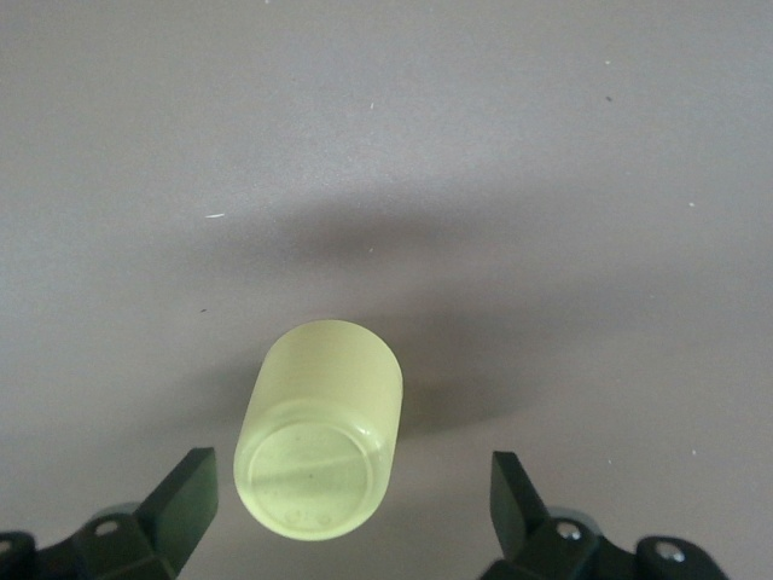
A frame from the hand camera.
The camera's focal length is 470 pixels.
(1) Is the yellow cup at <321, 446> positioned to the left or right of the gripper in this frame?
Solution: Left
